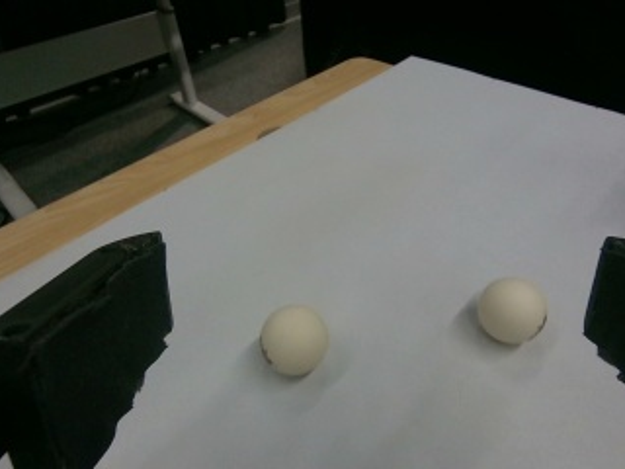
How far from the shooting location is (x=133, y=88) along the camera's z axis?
6.540ft

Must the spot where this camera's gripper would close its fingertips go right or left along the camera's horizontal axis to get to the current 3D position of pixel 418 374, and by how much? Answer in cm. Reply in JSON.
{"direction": "right", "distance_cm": 4.6}

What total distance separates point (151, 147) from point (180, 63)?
345 mm

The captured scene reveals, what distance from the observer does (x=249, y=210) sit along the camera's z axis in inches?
14.38

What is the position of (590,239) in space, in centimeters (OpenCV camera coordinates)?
(21.7, 0.4, 31.6)

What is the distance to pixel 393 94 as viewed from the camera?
508 mm

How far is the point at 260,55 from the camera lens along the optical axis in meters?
2.21

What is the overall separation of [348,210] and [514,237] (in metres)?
0.13

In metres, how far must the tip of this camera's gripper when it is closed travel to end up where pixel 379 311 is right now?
0.18

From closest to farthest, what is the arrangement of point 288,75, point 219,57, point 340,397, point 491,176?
point 340,397, point 491,176, point 288,75, point 219,57

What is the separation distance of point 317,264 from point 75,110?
76.71 inches

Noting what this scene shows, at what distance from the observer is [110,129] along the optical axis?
1742mm

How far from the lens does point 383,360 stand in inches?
9.99

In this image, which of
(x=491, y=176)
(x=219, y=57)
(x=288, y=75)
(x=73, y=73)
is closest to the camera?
(x=491, y=176)

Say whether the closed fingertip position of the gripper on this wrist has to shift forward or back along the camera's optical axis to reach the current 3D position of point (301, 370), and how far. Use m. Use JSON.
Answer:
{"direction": "forward", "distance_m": 0.123}

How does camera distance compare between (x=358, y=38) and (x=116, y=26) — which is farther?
(x=116, y=26)

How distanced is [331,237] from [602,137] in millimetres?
314

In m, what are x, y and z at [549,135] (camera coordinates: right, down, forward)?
(0.248, -0.103, 0.425)

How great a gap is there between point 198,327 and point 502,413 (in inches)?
7.50

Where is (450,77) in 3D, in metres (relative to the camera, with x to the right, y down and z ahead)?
(0.178, -0.203, 0.535)

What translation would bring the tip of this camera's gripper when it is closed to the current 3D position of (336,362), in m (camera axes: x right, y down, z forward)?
(-0.002, 0.070, 0.143)

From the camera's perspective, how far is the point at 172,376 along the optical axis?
10.08 inches

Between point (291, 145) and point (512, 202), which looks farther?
point (291, 145)

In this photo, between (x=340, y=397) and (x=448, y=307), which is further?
(x=448, y=307)

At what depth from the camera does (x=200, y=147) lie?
484 millimetres

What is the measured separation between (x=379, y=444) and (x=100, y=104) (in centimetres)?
205.8

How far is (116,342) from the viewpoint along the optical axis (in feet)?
0.24
